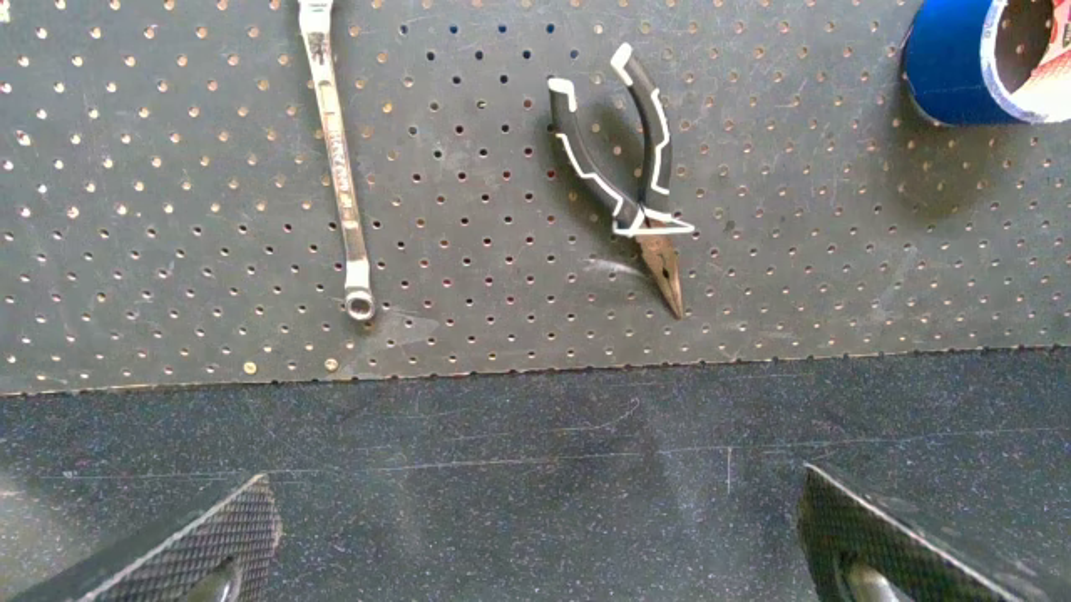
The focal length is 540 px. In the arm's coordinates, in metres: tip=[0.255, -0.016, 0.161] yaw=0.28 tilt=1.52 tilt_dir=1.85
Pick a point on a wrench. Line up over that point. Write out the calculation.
Wrench: pixel (340, 159)
Going straight down, the gripper lands: below the image
Gap right in the image ~ -0.117 m
Gap up in the image ~ 0.224 m
Image right, in the arm's axes = (cos(yaw), sin(yaw)) = (cos(0.28), sin(0.28)) = (0.961, 0.276)
Image up, in the arm's axes = (-sin(yaw), cos(yaw)) = (-0.276, 0.961)
Move = gap right * image right + gap up * image up = -0.117 * (0.961, 0.276) + 0.224 * (-0.276, 0.961) = (-0.174, 0.183) m
Target = tip + move = (0.255, -0.016) + (-0.174, 0.183) = (0.081, 0.167) m
Distance to move = sqrt((-0.174)**2 + 0.183**2) = 0.253 m
Lined up before moving (within 0.02 m)? 0.253 >= 0.02, so no
